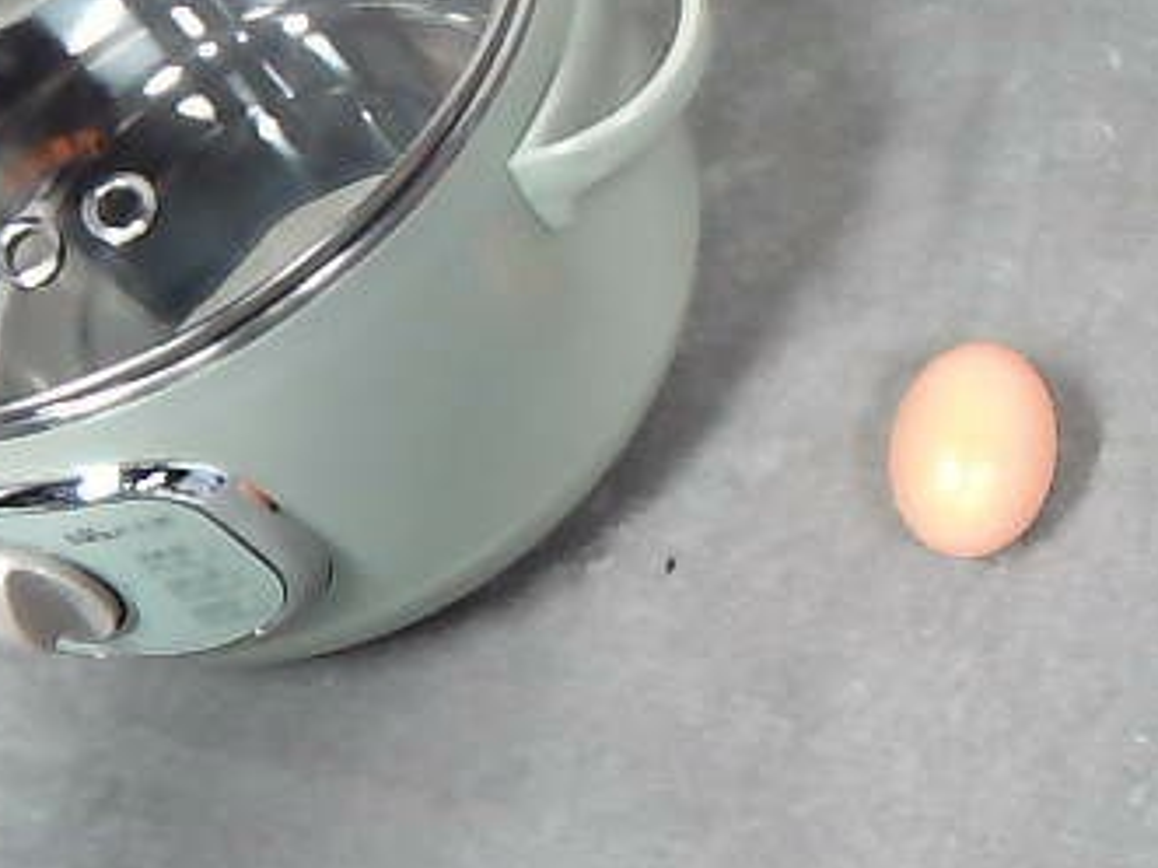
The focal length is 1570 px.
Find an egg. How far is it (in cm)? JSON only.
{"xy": [977, 418], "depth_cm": 39.4}
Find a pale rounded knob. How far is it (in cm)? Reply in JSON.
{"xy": [36, 603], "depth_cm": 36.9}
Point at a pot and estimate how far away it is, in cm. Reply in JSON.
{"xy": [201, 264], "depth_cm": 47.7}
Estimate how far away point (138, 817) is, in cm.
44.4
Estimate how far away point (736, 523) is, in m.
0.441
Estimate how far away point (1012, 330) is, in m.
0.446
